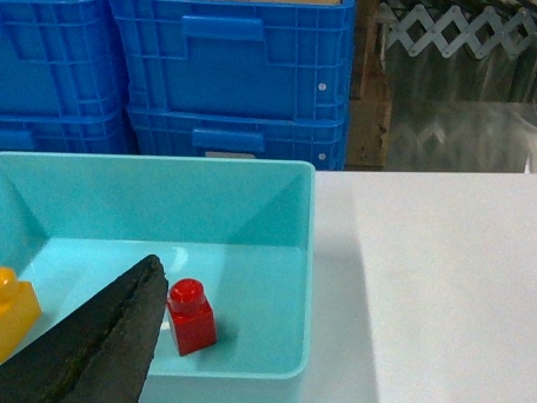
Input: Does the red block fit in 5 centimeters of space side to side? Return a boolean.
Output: True
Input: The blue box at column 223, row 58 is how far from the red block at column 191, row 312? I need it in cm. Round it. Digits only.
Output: 37
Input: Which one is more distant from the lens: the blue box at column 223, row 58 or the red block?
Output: blue box
